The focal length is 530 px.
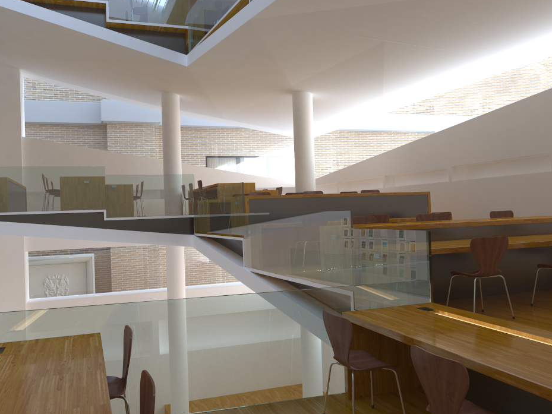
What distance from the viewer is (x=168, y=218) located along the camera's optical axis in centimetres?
1002

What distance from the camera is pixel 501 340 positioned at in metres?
2.83

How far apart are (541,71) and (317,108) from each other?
5.65 m

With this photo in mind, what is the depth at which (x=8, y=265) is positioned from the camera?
12726mm

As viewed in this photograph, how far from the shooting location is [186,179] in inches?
389

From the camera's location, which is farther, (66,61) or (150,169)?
(150,169)

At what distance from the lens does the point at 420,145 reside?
33.3 feet

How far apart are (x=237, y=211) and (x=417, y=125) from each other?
4.59m

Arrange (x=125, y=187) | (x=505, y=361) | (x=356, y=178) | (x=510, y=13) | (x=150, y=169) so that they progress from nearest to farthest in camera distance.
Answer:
(x=505, y=361) → (x=510, y=13) → (x=125, y=187) → (x=356, y=178) → (x=150, y=169)

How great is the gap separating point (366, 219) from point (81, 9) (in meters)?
6.78

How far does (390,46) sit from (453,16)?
1289 mm

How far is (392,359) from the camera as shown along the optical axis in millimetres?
3823

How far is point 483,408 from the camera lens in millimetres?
3467

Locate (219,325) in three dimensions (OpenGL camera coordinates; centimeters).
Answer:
(-38, -81, -358)

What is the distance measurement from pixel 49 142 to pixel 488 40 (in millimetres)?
10457

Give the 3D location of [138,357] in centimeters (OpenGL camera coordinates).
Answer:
(-90, -98, -344)

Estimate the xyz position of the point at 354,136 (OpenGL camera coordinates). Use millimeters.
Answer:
(1913, 1711, -12848)

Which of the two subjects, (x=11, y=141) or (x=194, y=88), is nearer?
(x=194, y=88)

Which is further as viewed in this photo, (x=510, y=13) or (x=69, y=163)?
(x=69, y=163)

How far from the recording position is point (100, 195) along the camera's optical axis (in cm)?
936

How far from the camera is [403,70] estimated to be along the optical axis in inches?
356

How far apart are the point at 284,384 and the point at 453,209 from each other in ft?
21.3

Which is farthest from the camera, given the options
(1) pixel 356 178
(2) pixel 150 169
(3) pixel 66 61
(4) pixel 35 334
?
(2) pixel 150 169
